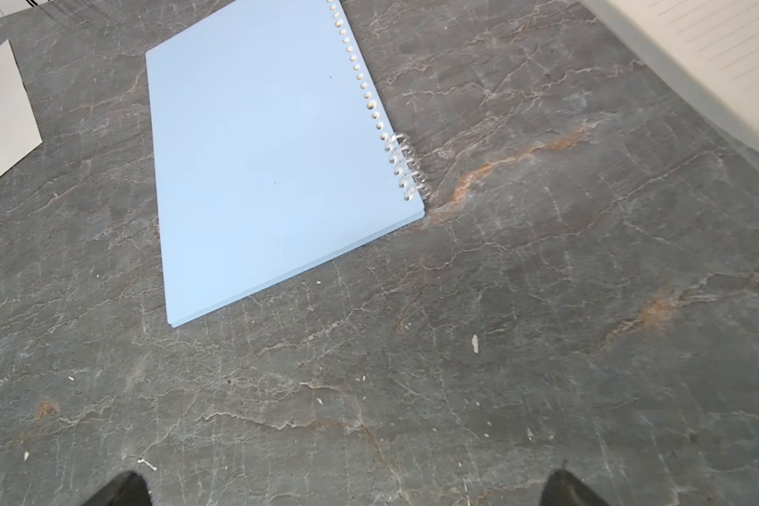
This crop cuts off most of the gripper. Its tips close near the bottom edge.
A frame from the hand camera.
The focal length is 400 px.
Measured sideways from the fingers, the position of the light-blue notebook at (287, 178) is 1.7 inches to the left.
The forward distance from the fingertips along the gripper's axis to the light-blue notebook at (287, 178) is 8.6 inches.
